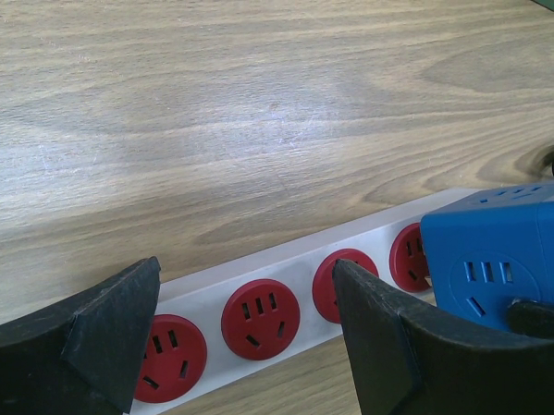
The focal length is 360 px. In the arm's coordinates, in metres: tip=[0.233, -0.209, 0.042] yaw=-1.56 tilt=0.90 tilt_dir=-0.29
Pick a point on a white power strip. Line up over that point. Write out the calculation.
White power strip: at (286, 278)
Going straight down, the gripper lands at: (232, 259)
Error right in the picture ≈ 0.021 m
Error up in the picture ≈ -0.007 m
Picture right, in the arm's axes = (cos(yaw), sin(yaw)) = (cos(-1.56), sin(-1.56)) = (0.011, -1.000)
Picture up, in the arm's axes = (-sin(yaw), cos(yaw)) = (1.000, 0.011)
Move = error right × picture right + error up × picture up = 0.021 × (0.011, -1.000) + (-0.007) × (1.000, 0.011) = (-0.007, -0.021) m
Goal = tip + move = (0.233, -0.209) + (-0.007, -0.021) = (0.226, -0.230) m
Length of the move = √((-0.007)² + (-0.021)²) = 0.022 m
Lined up already (within 0.02 m)? 0.022 ≥ 0.02, so no
